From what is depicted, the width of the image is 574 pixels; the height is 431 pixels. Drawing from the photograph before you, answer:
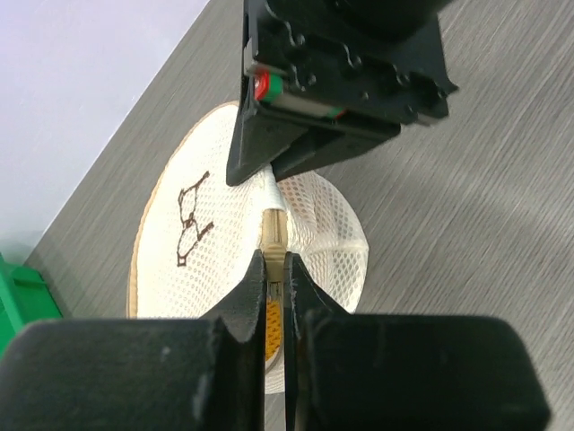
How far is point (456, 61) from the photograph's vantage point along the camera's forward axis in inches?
11.55

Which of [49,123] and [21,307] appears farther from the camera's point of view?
[49,123]

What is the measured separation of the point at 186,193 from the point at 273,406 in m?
0.175

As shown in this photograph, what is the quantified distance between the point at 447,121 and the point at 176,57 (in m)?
0.357

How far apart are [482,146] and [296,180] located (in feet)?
0.520

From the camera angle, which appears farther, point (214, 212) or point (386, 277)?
point (386, 277)

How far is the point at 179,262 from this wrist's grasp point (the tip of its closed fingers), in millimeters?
85

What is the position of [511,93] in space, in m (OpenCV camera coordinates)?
(0.171, -0.094, 0.266)

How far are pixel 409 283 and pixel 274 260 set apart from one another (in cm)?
15.1

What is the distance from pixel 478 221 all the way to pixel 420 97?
15.8 centimetres

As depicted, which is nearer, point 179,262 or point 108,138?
point 179,262

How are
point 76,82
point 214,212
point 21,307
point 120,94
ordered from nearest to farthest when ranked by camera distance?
point 214,212 → point 21,307 → point 76,82 → point 120,94

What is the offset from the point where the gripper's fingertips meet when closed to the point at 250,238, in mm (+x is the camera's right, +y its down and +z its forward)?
(-14, -9, 13)

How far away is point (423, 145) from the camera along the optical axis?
0.929 feet

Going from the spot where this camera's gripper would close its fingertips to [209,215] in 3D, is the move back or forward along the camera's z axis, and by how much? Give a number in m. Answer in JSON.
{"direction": "forward", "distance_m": 0.048}

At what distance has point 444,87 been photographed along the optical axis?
127 millimetres

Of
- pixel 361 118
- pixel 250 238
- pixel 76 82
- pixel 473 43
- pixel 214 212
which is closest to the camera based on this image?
pixel 361 118

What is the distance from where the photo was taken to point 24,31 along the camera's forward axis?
351 millimetres

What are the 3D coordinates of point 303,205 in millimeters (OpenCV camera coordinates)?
(9, -7, 197)

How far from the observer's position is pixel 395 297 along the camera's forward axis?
257 millimetres

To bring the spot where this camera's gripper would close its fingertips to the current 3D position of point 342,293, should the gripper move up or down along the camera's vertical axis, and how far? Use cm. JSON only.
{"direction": "down", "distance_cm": 3.4}

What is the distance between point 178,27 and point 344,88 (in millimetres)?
438

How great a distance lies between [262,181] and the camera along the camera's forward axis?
169mm

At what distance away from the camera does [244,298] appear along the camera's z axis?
0.312 ft

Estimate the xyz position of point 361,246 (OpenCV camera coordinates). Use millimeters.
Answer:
(55, 21, 260)

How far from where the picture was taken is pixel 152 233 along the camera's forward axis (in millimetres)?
244

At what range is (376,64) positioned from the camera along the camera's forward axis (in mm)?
114
